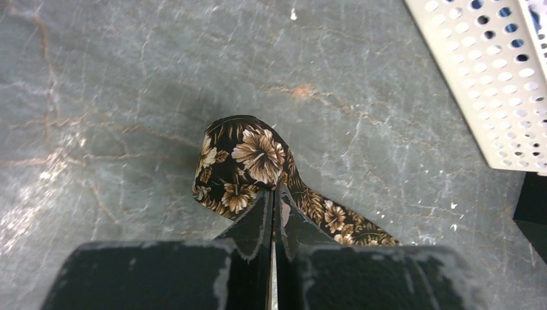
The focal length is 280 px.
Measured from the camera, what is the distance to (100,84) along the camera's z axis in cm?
14.4

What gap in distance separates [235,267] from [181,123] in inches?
5.45

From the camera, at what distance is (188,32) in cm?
16.6

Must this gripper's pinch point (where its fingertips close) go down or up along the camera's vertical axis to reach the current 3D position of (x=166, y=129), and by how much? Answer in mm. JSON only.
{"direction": "up", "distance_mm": 34}

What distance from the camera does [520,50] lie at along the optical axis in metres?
0.230

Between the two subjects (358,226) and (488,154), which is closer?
(358,226)

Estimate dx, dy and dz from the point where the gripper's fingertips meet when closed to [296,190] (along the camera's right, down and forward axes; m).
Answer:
(0.013, 0.003, 0.021)

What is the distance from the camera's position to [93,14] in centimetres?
14.2

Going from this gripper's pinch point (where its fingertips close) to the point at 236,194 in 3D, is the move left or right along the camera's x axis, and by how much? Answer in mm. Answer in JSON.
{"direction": "left", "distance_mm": 19}

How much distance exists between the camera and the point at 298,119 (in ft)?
0.674

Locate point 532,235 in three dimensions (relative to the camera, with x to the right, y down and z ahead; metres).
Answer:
(0.364, 0.114, 0.395)

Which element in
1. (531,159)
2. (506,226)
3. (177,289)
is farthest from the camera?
(506,226)

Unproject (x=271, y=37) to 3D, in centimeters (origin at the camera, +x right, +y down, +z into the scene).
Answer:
(-0.5, -8.3, 19.4)

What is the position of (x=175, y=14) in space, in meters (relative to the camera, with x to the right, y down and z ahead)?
(-0.060, -0.083, 0.162)

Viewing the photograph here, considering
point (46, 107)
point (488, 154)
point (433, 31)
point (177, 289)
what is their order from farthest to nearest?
1. point (488, 154)
2. point (433, 31)
3. point (46, 107)
4. point (177, 289)

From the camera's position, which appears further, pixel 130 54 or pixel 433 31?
pixel 433 31

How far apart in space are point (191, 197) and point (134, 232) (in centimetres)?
3.5

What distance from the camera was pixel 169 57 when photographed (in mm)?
161

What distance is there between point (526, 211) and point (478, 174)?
0.117m

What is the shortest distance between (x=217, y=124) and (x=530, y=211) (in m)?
0.451

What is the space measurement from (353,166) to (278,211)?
145 mm

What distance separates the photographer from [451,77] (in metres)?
0.290

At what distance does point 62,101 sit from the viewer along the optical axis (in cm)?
13.6

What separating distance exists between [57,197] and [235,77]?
11.7 centimetres

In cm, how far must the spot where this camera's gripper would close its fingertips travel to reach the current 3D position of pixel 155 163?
6.9

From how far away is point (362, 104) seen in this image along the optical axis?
9.41 inches

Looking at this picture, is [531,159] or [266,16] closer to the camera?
[266,16]
